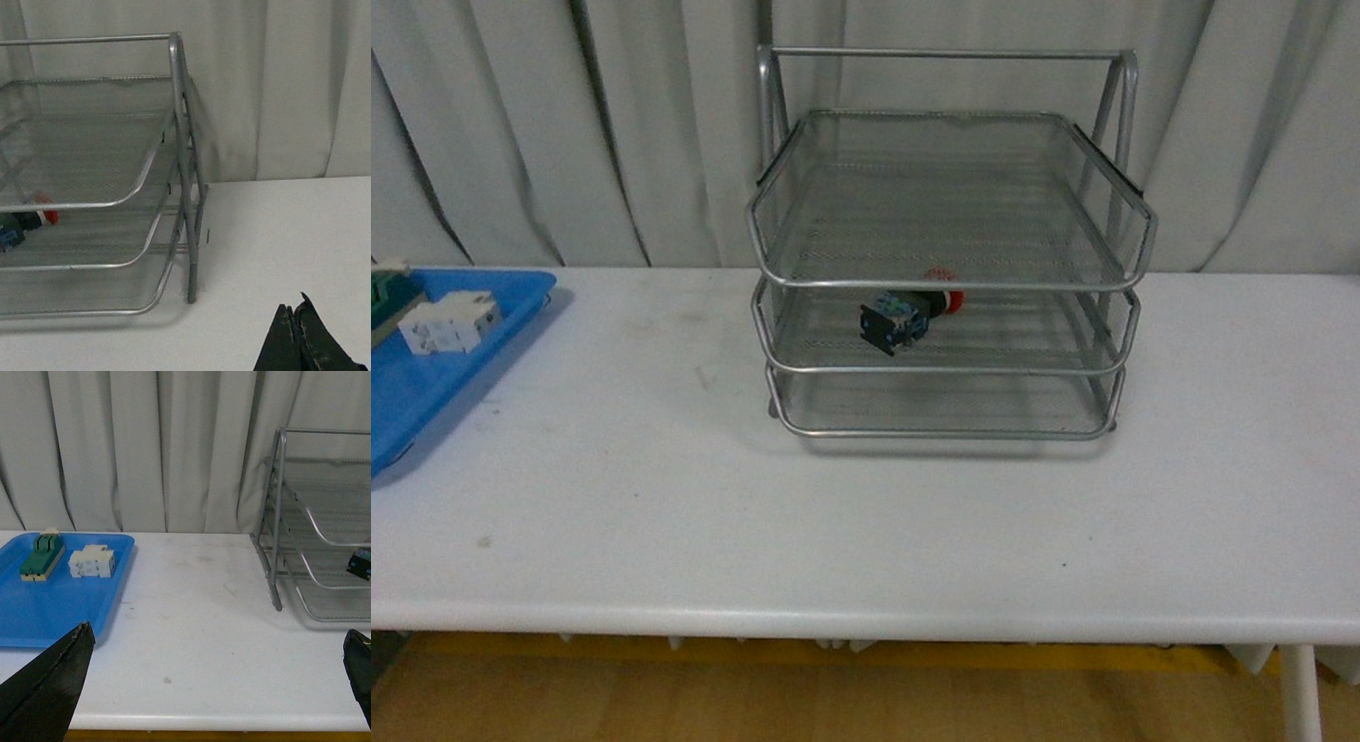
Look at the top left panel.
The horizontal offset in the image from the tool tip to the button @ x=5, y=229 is 0.237 m left.
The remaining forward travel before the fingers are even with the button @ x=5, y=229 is 0.291 m.
